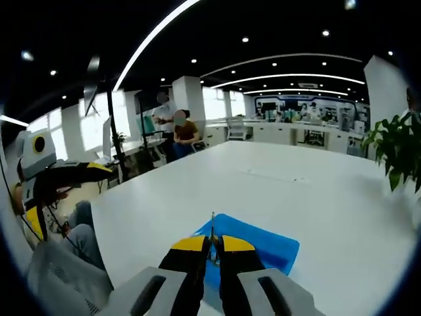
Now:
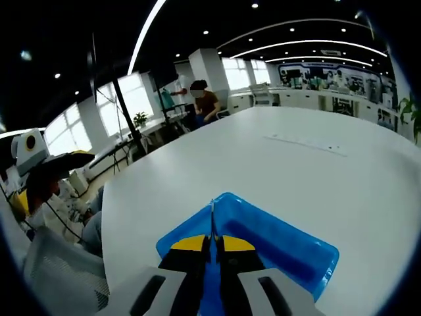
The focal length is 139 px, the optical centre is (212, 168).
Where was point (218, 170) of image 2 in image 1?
[205, 198]
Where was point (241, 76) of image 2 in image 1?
[219, 106]
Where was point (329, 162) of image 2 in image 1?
[294, 191]
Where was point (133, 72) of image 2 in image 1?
[118, 89]
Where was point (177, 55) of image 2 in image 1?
[162, 80]
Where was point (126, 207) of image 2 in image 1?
[123, 226]
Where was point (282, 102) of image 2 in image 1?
[255, 135]
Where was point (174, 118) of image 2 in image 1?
[152, 144]
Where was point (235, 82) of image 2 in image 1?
[211, 112]
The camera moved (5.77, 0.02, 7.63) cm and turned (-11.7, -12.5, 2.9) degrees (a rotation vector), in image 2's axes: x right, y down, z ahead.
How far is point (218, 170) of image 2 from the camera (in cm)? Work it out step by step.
Same point in image 1: (205, 198)
Lens distortion: small
Without the rotation = (205, 198) rotated by (11.7, 12.5, -2.9) degrees = (236, 169)
Parallax in x = 236 - 218 = 18 px
Pixels from centre = 236 - 212 = 24 px
Depth = (focal length * move right - pixels from centre * move ahead) / parallax = (139 * 5.77 - 24 * 7.63) / 18 = (802.03 - 183.12) / 18 = 618.91 / 18 = 34.4 cm
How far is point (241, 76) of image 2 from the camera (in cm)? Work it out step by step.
Same point in image 1: (219, 106)
Lens distortion: too large to triangulate
Depth ~ 462.1 cm
